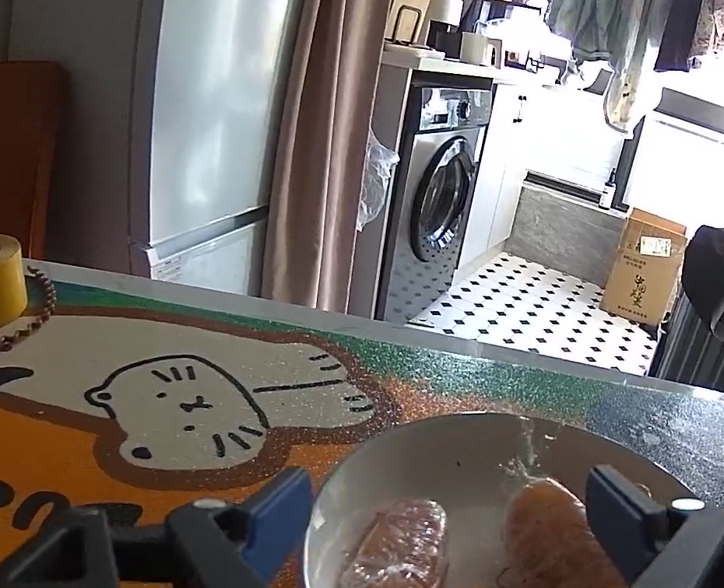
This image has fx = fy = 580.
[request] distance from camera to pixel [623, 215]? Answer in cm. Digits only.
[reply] 242
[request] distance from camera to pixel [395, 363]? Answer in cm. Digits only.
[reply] 41
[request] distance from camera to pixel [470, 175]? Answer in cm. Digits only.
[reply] 200
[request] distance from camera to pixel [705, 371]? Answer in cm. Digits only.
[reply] 109
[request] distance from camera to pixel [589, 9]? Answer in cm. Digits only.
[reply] 173
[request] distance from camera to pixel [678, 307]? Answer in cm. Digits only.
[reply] 117
